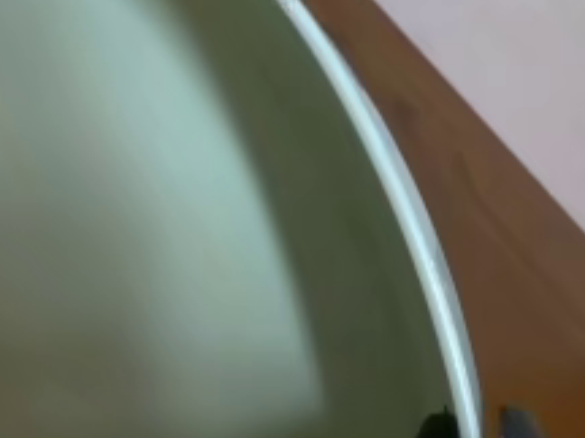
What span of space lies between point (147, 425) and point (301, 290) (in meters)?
0.03

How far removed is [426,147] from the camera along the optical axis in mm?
635

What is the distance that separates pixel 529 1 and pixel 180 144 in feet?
1.84

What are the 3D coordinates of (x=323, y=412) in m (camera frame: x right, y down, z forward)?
(0.004, 0.024, 0.113)

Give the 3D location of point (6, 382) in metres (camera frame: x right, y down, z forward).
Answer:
(-0.040, 0.023, 0.139)

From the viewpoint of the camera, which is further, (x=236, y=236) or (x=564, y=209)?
(x=564, y=209)

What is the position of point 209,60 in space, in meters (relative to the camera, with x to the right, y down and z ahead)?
(-0.010, -0.020, 0.114)

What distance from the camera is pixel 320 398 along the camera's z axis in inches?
4.47

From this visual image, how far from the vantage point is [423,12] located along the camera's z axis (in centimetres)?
65.2

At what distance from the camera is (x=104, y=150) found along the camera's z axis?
12.4 centimetres

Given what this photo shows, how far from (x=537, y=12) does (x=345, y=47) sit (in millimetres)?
152

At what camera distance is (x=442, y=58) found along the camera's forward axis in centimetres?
68.3

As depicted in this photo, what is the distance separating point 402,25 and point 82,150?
0.57 meters

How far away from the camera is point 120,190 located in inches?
4.89

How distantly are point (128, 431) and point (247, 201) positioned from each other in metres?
0.04

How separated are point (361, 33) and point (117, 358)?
0.52m

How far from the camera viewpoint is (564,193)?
0.77 m

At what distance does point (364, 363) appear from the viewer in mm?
109

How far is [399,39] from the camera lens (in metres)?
0.66
